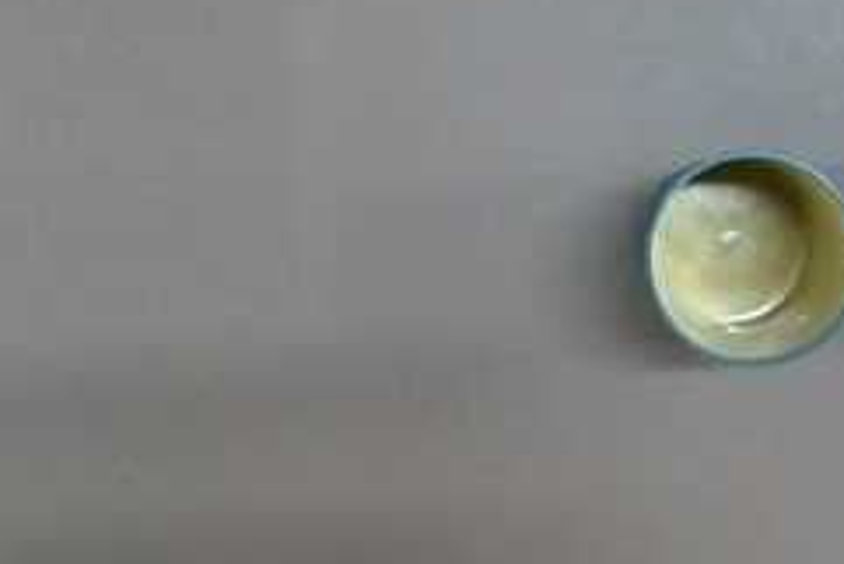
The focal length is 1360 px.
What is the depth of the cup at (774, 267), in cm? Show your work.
Physical span ≈ 9.1 cm
Endpoints: (719, 159), (815, 346)
Span in the image = sqrt((815 - 719)^2 + (346 - 159)^2) = 210 px
Depth = focal length * physical span / span in the image = 1360 * 9.1 / 210 = 58.9 cm
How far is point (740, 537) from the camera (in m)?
0.616
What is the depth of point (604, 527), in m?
0.615
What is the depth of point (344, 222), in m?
0.602
